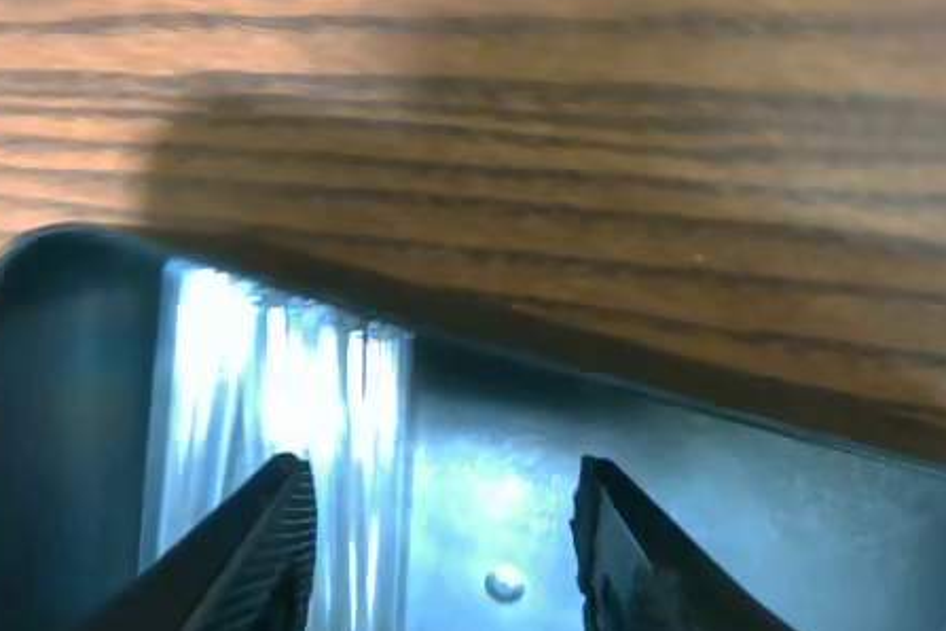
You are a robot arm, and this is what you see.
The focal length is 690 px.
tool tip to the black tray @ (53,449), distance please 8.3 centimetres
